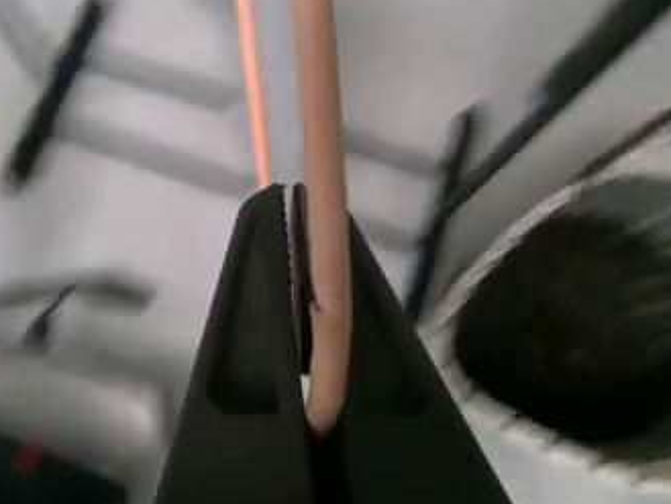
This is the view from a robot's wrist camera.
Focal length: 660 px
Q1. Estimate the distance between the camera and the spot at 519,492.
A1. Roughly 107.9cm from the viewpoint.

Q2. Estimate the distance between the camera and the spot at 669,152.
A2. Roughly 82.6cm from the viewpoint.

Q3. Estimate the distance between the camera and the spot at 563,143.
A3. Roughly 122.4cm from the viewpoint.

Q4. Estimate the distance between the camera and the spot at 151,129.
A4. Roughly 114.3cm from the viewpoint.

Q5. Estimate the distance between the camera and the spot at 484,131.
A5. Roughly 119.5cm from the viewpoint.

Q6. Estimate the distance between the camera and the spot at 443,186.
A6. Roughly 115.3cm from the viewpoint.

